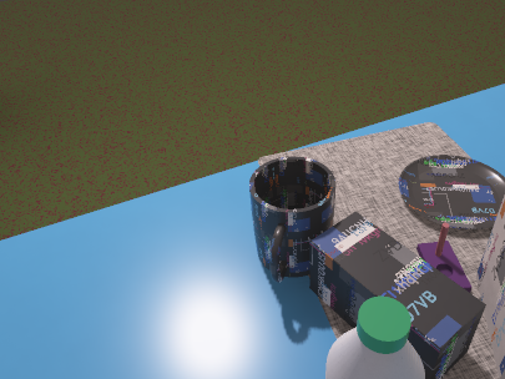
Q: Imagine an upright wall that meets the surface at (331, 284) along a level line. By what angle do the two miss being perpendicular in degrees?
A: 90°.
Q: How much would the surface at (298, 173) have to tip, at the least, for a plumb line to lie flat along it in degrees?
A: 0°.
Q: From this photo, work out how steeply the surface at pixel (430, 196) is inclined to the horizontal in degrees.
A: 0°.
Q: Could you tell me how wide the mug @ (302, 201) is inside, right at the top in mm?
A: 82mm.
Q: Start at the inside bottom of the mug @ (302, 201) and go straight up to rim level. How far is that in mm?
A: 94mm.
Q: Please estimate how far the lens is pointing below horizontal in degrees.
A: 41°.
